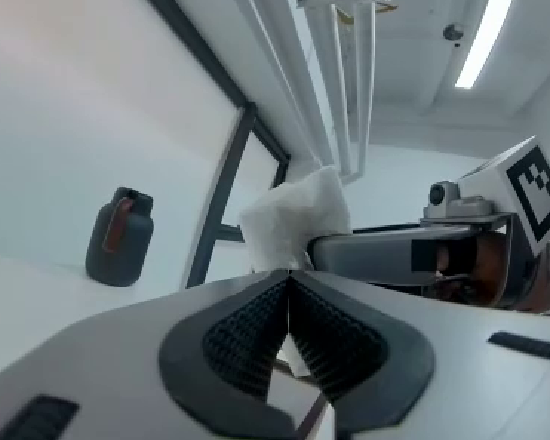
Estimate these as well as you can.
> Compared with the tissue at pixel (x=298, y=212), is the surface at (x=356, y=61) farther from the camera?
yes
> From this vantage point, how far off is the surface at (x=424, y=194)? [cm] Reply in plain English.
In camera coordinates, the surface at (x=424, y=194) has a depth of 265.1 cm.
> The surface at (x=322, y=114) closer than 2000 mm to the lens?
yes
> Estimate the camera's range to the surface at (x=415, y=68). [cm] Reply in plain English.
The range from the camera to the surface at (x=415, y=68) is 213.8 cm.
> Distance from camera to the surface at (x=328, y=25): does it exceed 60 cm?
yes
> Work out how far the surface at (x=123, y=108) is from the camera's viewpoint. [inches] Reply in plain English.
Relative to the camera, the surface at (x=123, y=108) sits at a depth of 28.9 in.
